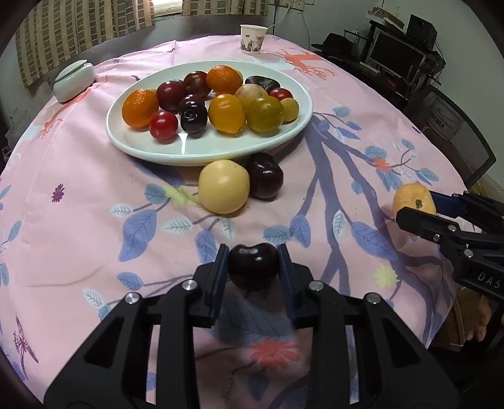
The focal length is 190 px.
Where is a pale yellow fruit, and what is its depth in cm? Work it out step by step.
Pixel: (224, 182)
Edges: (224, 159), (224, 214)
Size in pixels = 214 - 159 = 55 px
Physical size ≈ 3.8 cm
Depth = focal length · physical size / size in pixels = 190 · 3.8 / 55 = 13.1 cm
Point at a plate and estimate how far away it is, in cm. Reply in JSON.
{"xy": [205, 145], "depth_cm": 18.2}
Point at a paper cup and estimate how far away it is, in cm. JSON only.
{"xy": [252, 34], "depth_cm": 35.4}
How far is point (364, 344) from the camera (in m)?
0.049
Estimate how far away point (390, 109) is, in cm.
29.7
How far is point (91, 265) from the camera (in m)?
0.110
